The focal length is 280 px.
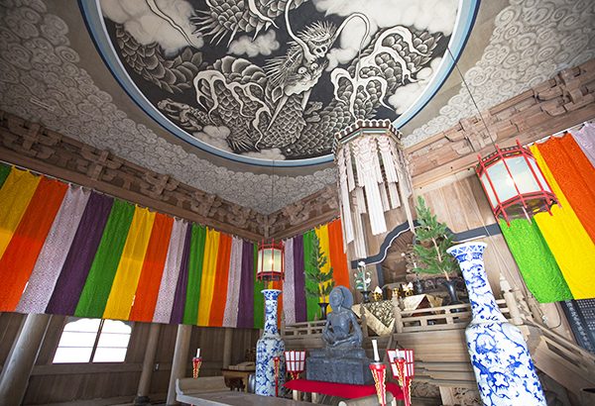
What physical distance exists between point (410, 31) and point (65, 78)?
4.82 meters

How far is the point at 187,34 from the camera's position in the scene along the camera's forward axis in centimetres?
348

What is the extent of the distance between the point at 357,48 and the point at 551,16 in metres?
2.29

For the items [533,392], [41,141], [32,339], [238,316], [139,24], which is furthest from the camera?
[238,316]

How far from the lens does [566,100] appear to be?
4.00 meters

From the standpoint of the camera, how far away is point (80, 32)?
339cm

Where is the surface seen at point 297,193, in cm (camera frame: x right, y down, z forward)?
(1, -23, 678)

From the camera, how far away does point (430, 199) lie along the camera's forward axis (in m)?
4.99

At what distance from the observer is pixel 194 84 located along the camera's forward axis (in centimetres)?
412

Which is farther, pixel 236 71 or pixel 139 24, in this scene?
pixel 236 71

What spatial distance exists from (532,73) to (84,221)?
294 inches

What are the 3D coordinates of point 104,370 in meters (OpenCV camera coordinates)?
(-3.45, 3.01, 4.93)

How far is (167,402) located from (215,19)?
5.90 meters

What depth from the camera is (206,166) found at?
19.2 feet

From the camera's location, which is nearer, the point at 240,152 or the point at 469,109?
the point at 469,109

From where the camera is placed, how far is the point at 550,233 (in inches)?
140

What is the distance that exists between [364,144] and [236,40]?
213 centimetres

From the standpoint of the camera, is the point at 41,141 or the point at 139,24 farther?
the point at 41,141

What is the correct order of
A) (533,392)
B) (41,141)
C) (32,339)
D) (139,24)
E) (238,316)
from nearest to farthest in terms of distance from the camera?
(533,392) < (139,24) < (32,339) < (41,141) < (238,316)

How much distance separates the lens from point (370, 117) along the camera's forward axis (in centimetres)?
471

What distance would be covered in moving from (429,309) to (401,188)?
1.37 meters

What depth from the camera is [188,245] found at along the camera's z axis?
5980 mm

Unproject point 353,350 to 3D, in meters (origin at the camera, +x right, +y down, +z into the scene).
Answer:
(0.53, 1.40, 2.61)
